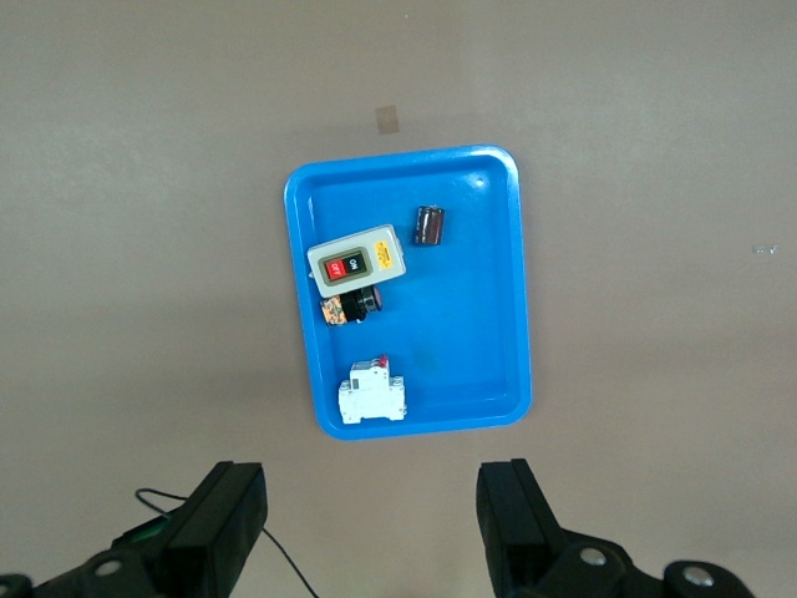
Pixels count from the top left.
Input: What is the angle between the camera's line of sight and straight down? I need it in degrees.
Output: 10 degrees
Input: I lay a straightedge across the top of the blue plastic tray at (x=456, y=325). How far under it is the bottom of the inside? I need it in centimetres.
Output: 3 cm
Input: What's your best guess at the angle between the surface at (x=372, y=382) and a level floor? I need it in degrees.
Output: 4 degrees
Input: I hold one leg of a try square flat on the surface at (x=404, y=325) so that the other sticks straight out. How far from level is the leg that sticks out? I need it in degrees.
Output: 90 degrees
